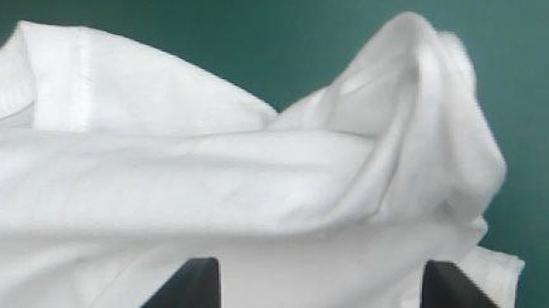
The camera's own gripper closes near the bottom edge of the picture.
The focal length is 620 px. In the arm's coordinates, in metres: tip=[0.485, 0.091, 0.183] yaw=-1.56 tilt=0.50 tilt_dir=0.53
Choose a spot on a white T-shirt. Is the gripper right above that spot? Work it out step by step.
White T-shirt: pixel (83, 162)
Going straight down, the gripper lands at: (385, 253)
Gap right in the image ≈ -0.115 m
Gap up in the image ≈ 0.029 m
Image right, in the arm's axes = (cos(yaw), sin(yaw)) = (cos(-1.56), sin(-1.56)) = (0.011, -1.000)
Image up, in the arm's axes = (-sin(yaw), cos(yaw)) = (1.000, 0.011)
Move = gap right × image right + gap up × image up = -0.115 × (0.011, -1.000) + 0.029 × (1.000, 0.011) = (0.028, 0.115) m
Target = tip + move = (0.485, 0.091) + (0.028, 0.115) = (0.513, 0.206) m
Length of the move = √(0.028² + 0.115²) = 0.118 m
Lined up (within 0.02 m)? 0.118 ≥ 0.02, so no
